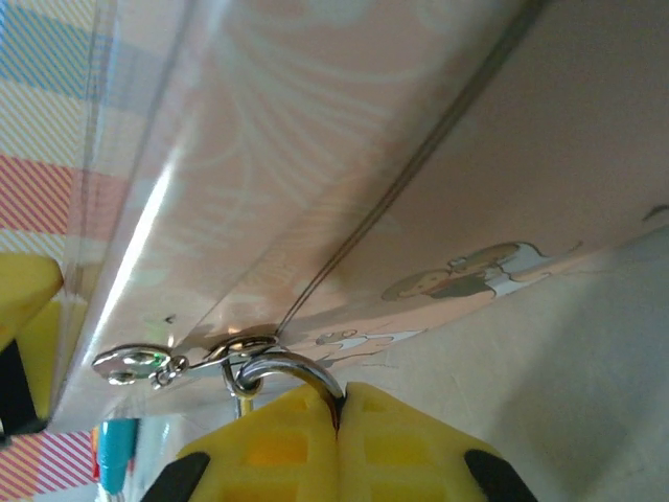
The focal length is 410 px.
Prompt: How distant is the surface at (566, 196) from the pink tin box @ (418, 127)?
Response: 3.1cm

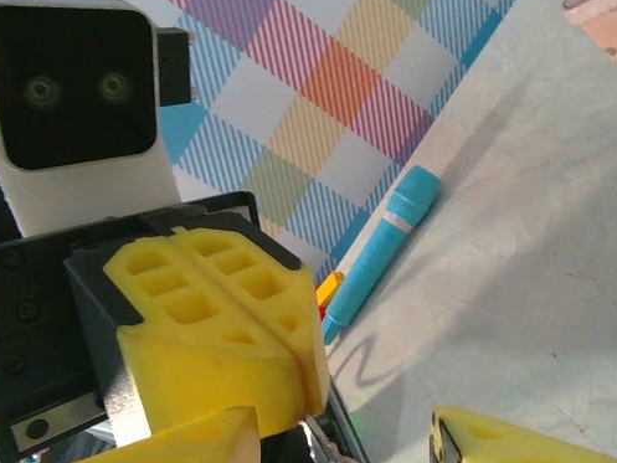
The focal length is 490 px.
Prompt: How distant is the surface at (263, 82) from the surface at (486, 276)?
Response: 40.4cm

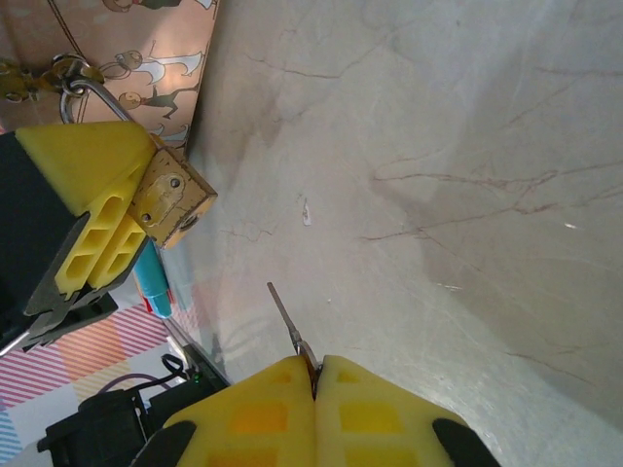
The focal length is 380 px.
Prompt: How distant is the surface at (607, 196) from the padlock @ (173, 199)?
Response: 12.2cm

